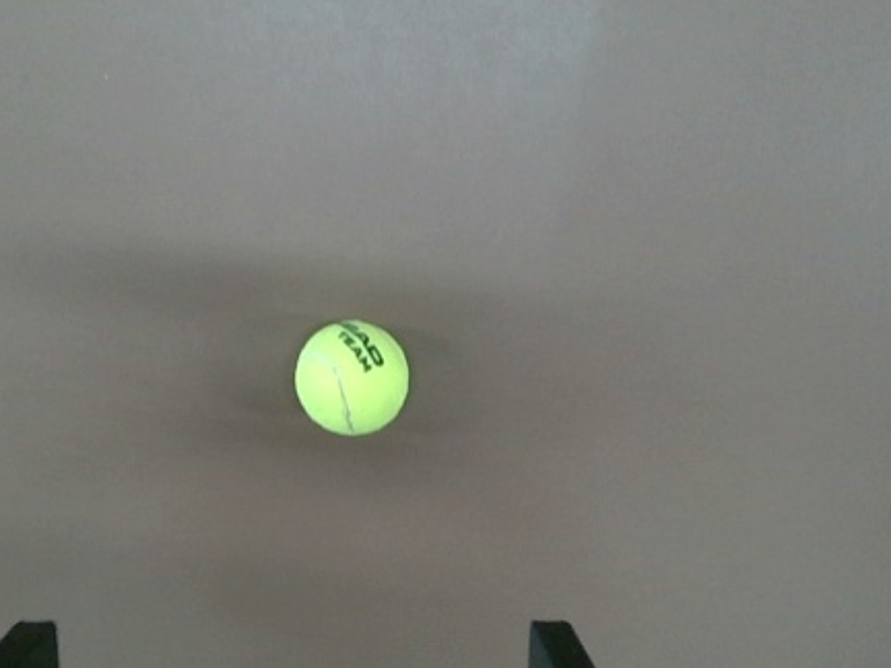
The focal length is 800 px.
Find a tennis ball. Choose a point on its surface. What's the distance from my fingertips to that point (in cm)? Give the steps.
Where the fingertips would meet: pixel (296, 634), depth ≈ 16.4 cm
Tennis ball: pixel (351, 374), depth ≈ 43.9 cm
Forward = object depth - fingertip depth = 43.9 - 16.4 = 27.5 cm
Right of the fingertips ≈ 1.3 cm
Down from the fingertips ≈ -3.9 cm
Total distance = sqrt(forward^2 + right^2 + down^2) = sqrt(27.5^2 + 1.3^2 + (-3.9)^2) = 27.8 cm
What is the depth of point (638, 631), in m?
0.540
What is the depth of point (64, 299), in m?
0.485
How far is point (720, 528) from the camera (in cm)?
52.0
